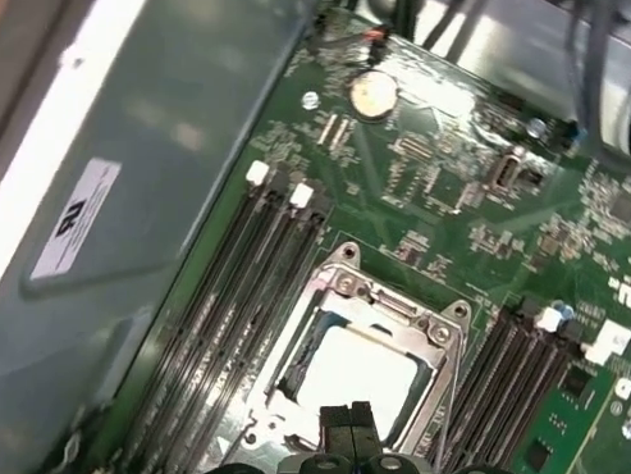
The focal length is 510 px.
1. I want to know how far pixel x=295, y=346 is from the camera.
22.3cm
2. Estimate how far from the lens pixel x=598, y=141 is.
20.0cm
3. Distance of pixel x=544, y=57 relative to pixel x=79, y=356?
23.4cm
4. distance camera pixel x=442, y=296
22.5cm
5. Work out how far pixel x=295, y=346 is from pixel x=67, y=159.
15.8cm
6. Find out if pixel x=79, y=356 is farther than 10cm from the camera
Yes
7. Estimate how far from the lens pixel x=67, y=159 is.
8.0cm
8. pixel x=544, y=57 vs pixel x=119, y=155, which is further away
Pixel x=544, y=57
